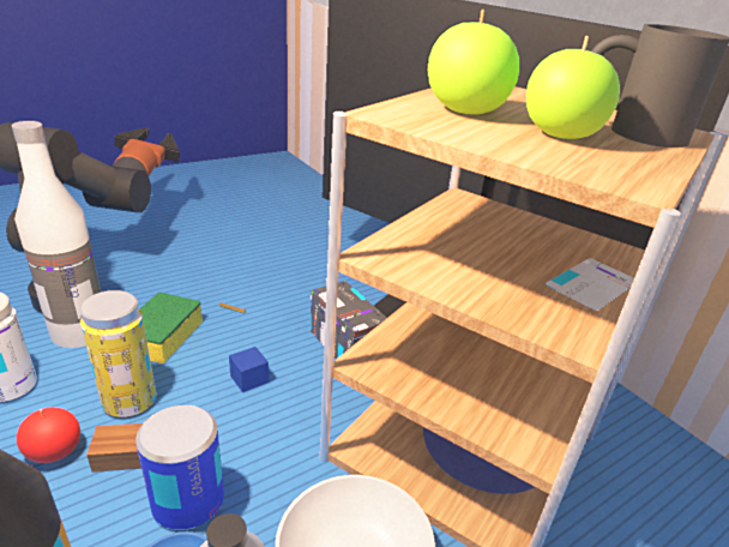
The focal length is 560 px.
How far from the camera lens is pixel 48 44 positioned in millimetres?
1167

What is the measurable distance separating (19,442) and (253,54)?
1068 millimetres

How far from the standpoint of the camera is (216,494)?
574mm

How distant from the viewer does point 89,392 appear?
730 mm

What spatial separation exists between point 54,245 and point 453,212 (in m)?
0.50

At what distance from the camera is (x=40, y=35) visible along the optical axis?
3.781 feet

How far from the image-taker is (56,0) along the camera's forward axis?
1.14 metres

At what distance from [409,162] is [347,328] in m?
0.28

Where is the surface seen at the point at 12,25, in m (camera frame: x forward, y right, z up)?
(1.123, -0.668, 0.470)

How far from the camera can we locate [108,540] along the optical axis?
55.8 centimetres

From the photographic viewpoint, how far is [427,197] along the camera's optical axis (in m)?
0.86

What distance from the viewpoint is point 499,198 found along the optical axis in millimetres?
789

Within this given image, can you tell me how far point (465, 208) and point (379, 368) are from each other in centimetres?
21.1

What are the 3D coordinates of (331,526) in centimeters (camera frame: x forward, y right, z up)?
(57.6, -3.4, -26.5)

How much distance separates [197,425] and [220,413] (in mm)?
167

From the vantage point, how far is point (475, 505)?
1.969 ft

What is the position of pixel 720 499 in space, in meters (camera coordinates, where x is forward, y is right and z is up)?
(0.640, 0.432, -0.274)
